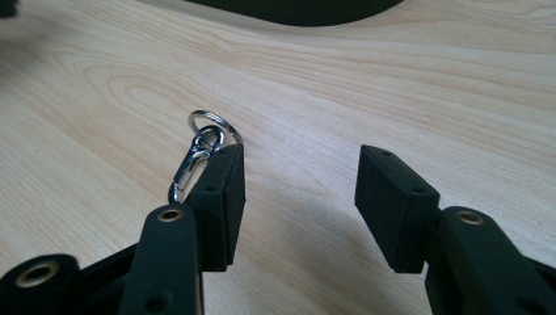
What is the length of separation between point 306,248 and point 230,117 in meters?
0.083

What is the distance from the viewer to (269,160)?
0.465ft

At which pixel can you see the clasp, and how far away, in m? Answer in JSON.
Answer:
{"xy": [199, 154], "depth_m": 0.141}

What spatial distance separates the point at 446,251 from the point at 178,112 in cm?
15.1

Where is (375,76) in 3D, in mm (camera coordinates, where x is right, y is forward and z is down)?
(54, 157, -44)

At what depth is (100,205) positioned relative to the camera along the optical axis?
146 millimetres

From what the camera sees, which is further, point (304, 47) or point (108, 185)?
point (304, 47)

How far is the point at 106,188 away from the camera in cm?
15.1

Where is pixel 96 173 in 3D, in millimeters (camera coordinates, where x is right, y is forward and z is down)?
(-100, 157, 9)

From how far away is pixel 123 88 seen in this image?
0.190 meters

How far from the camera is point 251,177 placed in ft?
0.456

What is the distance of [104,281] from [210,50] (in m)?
0.165

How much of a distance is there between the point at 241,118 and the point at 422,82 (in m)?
0.098

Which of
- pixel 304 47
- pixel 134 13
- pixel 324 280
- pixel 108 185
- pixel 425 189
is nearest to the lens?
pixel 425 189

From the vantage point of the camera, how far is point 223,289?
11.5cm

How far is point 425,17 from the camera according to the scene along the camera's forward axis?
173mm

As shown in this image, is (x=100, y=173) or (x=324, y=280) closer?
(x=324, y=280)

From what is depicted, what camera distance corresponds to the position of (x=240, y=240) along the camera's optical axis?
124mm
